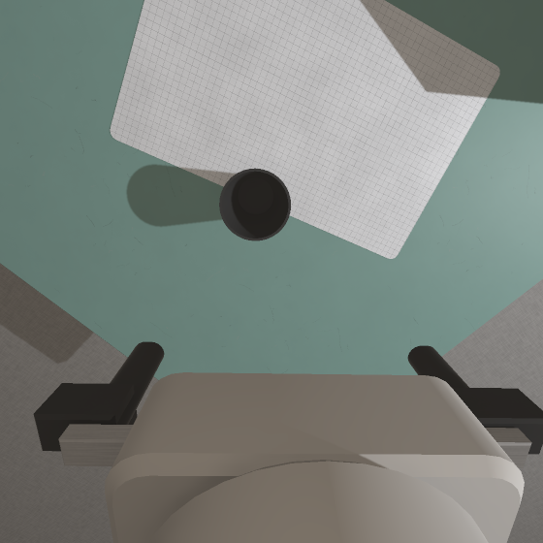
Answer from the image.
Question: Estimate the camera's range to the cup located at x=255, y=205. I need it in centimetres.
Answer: 47

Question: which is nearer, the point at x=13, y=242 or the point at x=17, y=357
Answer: point at x=13, y=242

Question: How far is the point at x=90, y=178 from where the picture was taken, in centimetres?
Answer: 46

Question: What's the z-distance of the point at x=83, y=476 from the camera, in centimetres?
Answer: 170

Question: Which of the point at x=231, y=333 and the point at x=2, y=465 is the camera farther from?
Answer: point at x=2, y=465

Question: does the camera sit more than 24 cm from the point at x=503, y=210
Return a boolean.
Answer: True

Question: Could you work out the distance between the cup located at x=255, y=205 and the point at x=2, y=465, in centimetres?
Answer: 207

